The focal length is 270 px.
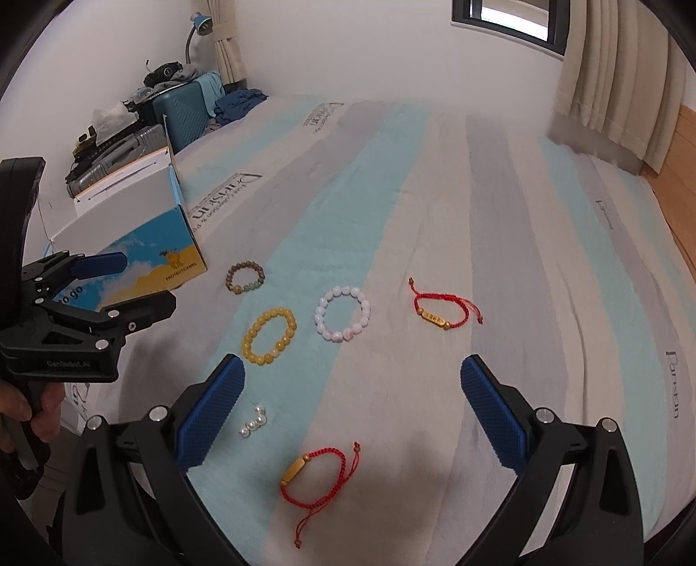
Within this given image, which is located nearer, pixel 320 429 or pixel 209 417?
pixel 209 417

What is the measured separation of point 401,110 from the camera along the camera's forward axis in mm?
859

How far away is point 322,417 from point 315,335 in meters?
0.096

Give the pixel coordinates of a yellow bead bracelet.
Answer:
[269, 335]

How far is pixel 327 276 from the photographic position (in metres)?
0.361

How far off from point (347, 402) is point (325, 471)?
7.5 cm

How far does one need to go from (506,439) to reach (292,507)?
0.723 ft

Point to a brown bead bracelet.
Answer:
(245, 276)

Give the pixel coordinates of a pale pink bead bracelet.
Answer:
[344,314]

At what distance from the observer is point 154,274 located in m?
0.304

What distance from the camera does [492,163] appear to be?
640 millimetres

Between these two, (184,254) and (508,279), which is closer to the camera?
(184,254)

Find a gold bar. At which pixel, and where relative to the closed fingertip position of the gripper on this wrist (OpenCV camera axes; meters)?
(433, 318), offset (0.091, 0.005, 0.179)

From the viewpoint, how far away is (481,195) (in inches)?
20.83

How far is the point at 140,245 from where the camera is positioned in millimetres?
266

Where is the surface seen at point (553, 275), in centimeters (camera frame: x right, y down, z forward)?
(33.8, -1.3, 36.6)

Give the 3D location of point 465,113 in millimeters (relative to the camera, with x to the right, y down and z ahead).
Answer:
(454, -701, 877)

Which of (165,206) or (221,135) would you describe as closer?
(165,206)

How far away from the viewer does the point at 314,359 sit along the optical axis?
0.921 feet

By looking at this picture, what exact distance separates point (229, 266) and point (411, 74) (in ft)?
3.390

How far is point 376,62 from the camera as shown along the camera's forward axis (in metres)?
0.828
